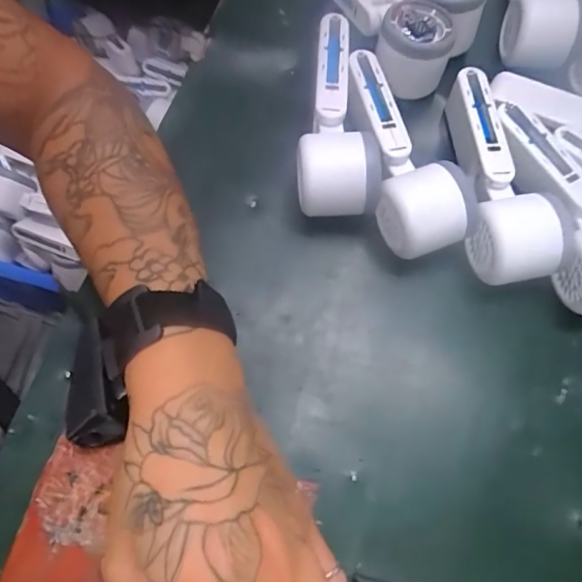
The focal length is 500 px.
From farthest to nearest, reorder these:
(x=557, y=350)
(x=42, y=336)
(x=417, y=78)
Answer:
1. (x=42, y=336)
2. (x=417, y=78)
3. (x=557, y=350)

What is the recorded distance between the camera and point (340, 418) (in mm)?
331

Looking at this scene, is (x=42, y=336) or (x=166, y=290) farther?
(x=42, y=336)

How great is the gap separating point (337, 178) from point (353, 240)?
0.153ft

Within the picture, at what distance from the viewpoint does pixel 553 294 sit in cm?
35.4

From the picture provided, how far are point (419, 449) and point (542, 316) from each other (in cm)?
13.3

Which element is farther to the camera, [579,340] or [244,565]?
[579,340]

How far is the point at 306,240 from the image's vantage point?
371 mm

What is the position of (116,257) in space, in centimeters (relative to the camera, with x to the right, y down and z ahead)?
(-9.5, -1.9, 27.8)

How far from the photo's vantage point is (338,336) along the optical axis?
13.73 inches

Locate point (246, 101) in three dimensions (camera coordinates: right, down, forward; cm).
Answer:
(-3.6, -15.6, 40.7)

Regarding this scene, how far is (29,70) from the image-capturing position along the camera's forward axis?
0.987 ft

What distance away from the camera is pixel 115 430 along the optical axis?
269 mm

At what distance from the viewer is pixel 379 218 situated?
0.355 metres

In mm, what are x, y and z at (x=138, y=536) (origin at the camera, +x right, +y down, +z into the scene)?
(-63, 102, 215)

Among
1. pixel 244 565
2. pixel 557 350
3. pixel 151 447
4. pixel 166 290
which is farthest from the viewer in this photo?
pixel 557 350

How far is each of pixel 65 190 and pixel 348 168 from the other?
0.183 metres

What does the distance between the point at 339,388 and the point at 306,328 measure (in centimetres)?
4.7

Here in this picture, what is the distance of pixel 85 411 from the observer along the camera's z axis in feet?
0.864

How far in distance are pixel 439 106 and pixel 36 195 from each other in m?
0.487

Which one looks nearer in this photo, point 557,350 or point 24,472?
point 24,472

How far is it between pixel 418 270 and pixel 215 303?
0.161m

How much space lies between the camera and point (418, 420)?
12.83 inches
